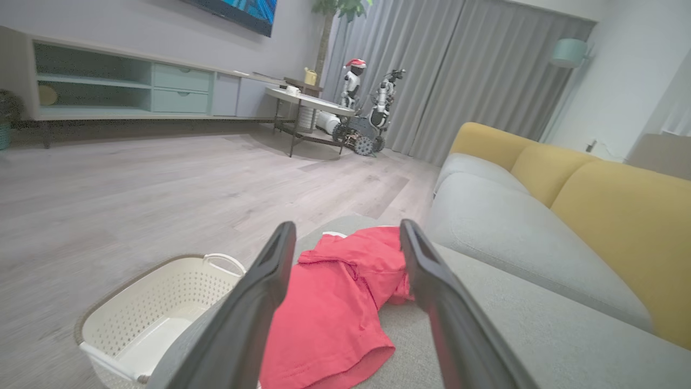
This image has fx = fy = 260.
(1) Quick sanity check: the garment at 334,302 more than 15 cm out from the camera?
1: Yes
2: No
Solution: 1
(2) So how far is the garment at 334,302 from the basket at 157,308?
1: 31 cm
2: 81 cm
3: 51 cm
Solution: 3
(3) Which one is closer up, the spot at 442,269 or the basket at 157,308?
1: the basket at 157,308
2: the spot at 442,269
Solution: 2
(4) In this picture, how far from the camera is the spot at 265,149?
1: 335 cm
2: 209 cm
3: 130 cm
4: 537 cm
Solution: 2
